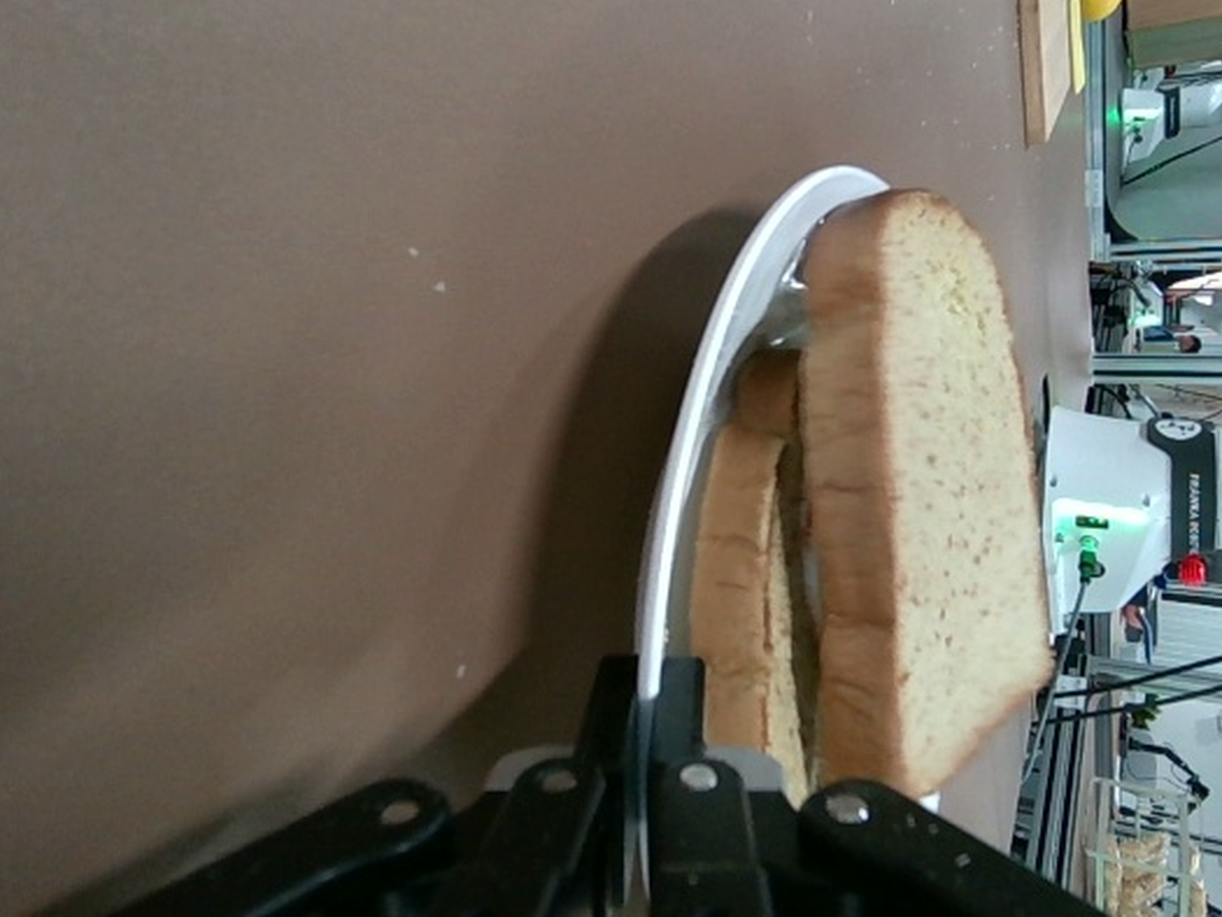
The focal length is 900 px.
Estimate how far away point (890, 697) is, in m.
0.189
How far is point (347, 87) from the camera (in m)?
0.131
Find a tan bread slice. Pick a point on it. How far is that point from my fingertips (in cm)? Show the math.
Where the fingertips would meet: pixel (649, 709), depth ~ 16.4 cm
Tan bread slice: pixel (922, 503), depth ~ 20.6 cm
Forward = object depth - fingertip depth = 20.6 - 16.4 = 4.2 cm
Right of the fingertips ~ 6.0 cm
Down from the fingertips ~ -3.1 cm
Total distance = sqrt(forward**2 + right**2 + down**2) = sqrt(4.2**2 + 6.0**2 + (-3.1)**2) = 8.0 cm
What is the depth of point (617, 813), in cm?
13.1
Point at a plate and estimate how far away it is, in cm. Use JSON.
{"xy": [757, 310], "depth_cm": 20.9}
